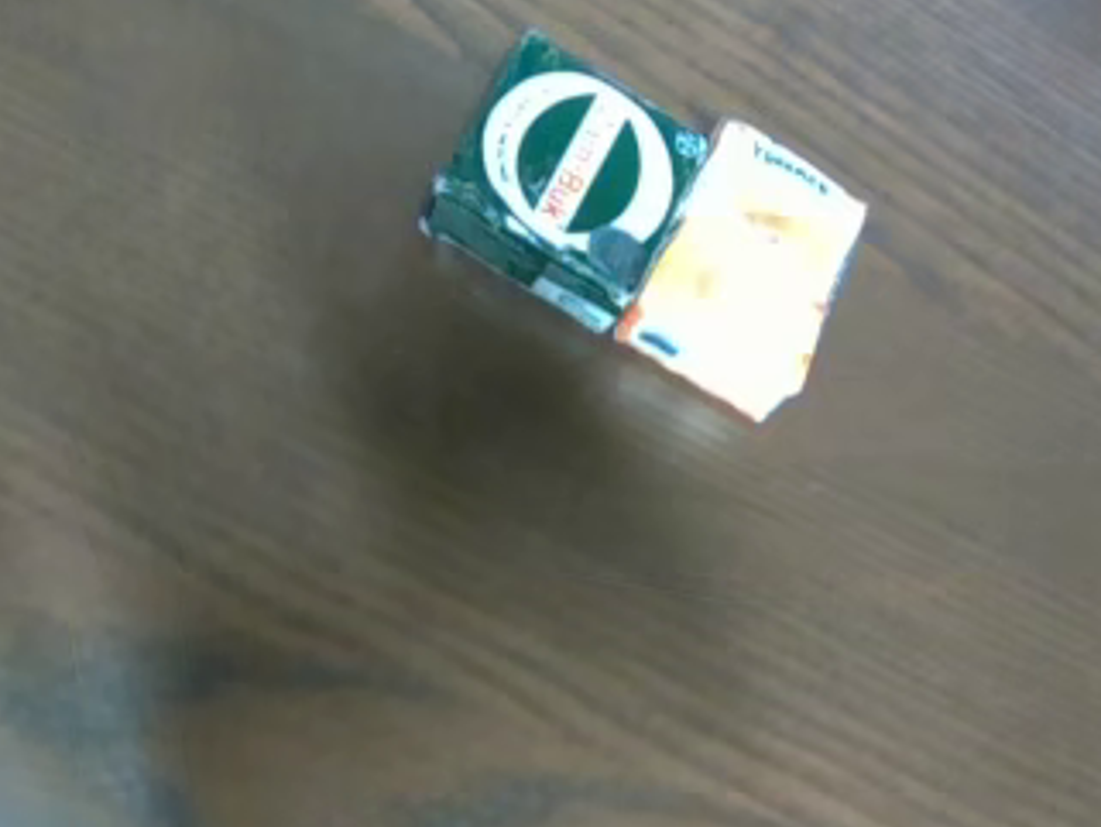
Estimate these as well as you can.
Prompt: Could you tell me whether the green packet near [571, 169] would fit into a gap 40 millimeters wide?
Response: no

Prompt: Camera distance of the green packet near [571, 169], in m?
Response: 0.307 meters

